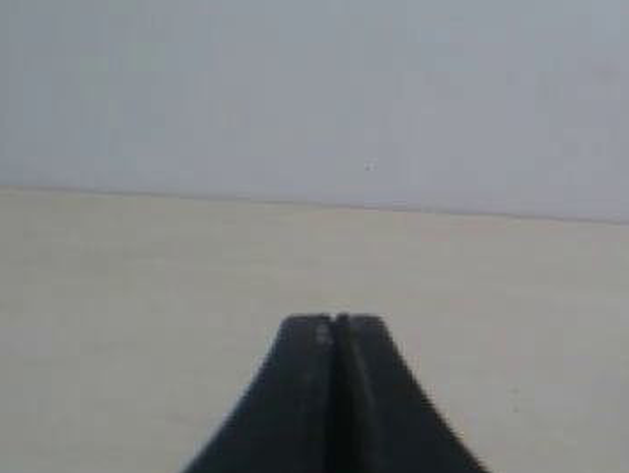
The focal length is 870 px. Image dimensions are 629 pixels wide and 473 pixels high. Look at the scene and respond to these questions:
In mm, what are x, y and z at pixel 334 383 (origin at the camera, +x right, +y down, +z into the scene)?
(2, 16, 99)

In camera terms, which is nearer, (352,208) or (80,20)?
(80,20)

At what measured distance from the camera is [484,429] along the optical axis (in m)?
0.463

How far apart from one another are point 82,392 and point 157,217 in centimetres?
21.0

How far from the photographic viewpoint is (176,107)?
0.657 meters

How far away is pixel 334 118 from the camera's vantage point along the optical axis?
0.649 m

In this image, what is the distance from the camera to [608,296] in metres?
0.583

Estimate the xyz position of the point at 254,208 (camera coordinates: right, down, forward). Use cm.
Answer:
(-4.7, -2.2, 69.0)

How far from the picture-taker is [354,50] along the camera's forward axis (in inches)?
24.38

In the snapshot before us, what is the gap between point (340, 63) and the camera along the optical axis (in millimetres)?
625

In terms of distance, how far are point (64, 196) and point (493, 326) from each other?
35.7cm

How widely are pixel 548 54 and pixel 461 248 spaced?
0.499ft

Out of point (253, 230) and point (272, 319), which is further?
point (253, 230)

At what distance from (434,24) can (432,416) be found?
21.35 inches

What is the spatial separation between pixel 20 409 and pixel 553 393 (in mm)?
284

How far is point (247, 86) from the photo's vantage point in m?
0.642

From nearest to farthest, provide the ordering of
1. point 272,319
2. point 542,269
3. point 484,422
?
point 484,422 → point 272,319 → point 542,269

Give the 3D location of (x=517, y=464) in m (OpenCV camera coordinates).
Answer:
(0.099, 0.110, 0.441)

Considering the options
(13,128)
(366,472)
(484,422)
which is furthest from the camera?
(13,128)

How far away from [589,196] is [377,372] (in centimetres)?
60.3

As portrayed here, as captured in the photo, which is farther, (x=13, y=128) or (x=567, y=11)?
(x=13, y=128)

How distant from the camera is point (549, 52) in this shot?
60.7 centimetres

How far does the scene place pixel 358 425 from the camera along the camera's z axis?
0.090 meters
